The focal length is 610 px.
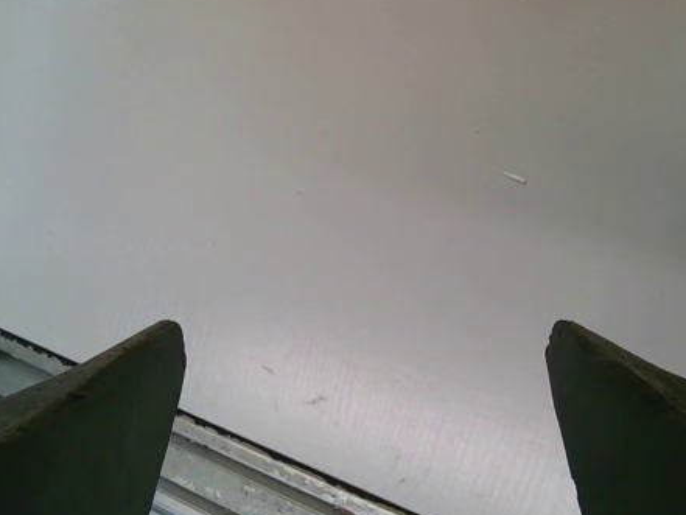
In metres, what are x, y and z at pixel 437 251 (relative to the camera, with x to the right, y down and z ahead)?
(0.048, -0.003, 0.305)

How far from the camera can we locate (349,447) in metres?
0.32

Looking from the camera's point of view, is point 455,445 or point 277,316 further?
point 277,316

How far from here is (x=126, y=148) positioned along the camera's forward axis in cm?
37.6

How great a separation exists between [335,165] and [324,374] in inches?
4.41

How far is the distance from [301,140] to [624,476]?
10.35 inches

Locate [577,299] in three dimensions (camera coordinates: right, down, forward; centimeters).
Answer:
(11.1, 2.0, 28.0)

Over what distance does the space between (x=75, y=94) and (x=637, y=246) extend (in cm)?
34.1

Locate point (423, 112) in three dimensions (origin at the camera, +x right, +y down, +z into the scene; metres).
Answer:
(0.041, -0.073, 0.308)

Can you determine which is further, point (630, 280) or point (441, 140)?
point (441, 140)

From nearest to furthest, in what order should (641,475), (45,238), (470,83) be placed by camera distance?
(641,475) < (470,83) < (45,238)

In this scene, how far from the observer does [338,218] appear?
325 mm

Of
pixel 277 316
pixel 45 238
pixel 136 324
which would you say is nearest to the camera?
pixel 277 316

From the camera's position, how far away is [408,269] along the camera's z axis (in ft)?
1.02

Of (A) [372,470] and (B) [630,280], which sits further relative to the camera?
(A) [372,470]

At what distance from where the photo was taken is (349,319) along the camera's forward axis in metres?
0.32

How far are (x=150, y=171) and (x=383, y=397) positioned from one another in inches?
7.57

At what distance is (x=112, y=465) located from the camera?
109 millimetres

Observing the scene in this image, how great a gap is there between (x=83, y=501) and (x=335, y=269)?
233mm

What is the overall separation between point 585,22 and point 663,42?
0.04 meters

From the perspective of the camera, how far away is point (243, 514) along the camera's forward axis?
0.35 meters

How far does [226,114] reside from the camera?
0.35 metres

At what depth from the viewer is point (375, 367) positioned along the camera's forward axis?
31.8 centimetres
